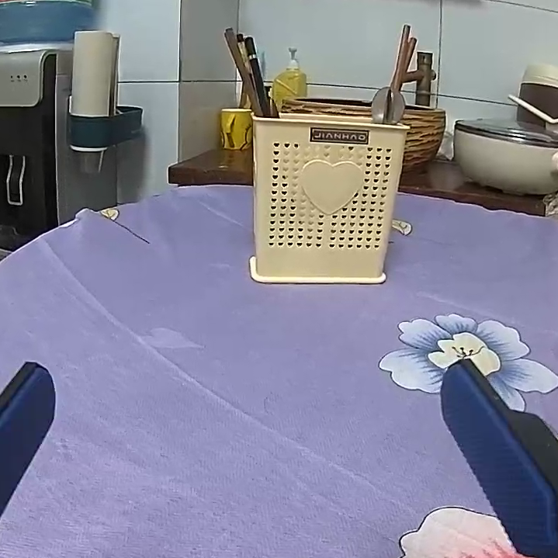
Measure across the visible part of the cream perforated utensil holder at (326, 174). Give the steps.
Real size ≈ 13.2 cm
Edges: (254, 197), (394, 201)
Apparent size = √((394 - 254)² + (201 - 197)²) = 140 px
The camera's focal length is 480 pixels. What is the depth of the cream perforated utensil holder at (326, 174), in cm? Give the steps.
Distance = focal length · real size / apparent size = 480 · 13.2 / 140 = 45.3 cm
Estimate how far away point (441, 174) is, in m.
1.019
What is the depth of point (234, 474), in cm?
22.0
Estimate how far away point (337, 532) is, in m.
0.183
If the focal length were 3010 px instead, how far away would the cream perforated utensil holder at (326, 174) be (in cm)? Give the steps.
Distance = focal length · real size / apparent size = 3010 · 13.2 / 140 = 283.8 cm
